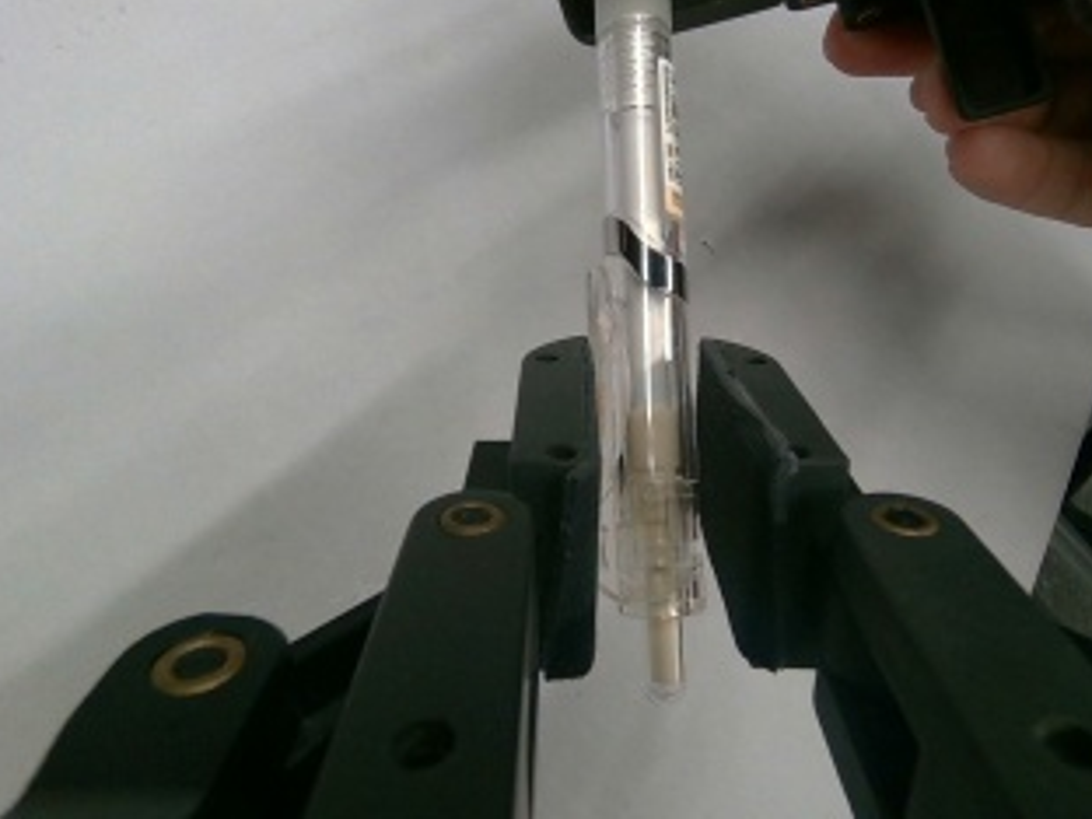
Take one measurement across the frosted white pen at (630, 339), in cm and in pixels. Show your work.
True size ≈ 1.2 cm
Edges: (592, 341), (683, 337)
Size in the image = √((683 − 592)² + (341 − 337)²) = 91 px
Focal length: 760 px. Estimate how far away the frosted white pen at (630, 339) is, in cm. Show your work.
Depth = focal length × true size / size in the image = 760 × 1.2 / 91 = 10.0 cm
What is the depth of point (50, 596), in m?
0.11
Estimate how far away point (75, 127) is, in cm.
14.1
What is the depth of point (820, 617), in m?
0.08
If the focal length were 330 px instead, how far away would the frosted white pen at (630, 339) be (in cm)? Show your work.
Depth = focal length × true size / size in the image = 330 × 1.2 / 91 = 4.4 cm
